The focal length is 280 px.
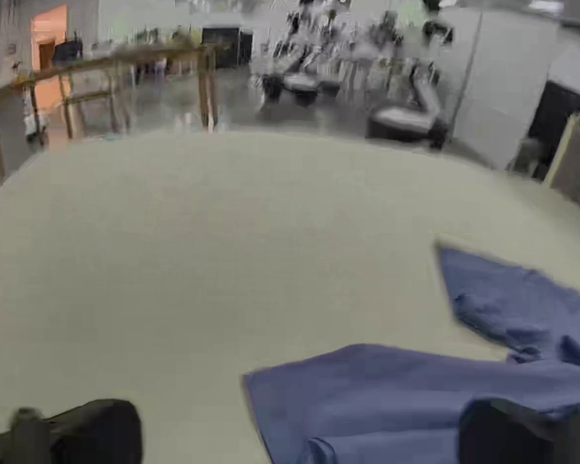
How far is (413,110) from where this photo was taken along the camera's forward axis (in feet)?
7.136

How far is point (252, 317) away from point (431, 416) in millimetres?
190

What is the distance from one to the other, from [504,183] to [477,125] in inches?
94.18

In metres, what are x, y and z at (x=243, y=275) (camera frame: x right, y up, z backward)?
(-0.053, -0.048, -0.310)

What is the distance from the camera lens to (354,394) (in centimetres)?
19.8

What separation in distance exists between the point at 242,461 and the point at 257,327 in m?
0.125

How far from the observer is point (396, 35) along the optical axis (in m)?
1.658

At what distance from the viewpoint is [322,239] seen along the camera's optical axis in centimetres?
37.7

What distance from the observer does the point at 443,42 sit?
170.3cm

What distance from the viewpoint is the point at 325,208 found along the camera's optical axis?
0.447 metres

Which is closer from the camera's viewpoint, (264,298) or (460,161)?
(264,298)

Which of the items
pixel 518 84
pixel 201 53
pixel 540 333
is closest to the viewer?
pixel 540 333

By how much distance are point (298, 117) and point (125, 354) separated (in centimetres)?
292.7

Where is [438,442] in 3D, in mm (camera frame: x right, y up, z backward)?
(122, -169, -161)

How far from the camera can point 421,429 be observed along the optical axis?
0.172m

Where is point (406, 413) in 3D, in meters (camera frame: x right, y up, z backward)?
(0.095, -0.146, -0.181)

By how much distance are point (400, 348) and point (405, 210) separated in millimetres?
300

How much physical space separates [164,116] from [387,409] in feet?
10.470

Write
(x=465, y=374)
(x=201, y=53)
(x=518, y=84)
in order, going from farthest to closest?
(x=518, y=84) > (x=201, y=53) > (x=465, y=374)

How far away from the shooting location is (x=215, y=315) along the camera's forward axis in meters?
0.261

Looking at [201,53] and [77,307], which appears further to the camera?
[201,53]

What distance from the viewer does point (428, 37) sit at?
169.4cm

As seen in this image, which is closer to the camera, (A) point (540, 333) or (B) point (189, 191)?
(A) point (540, 333)
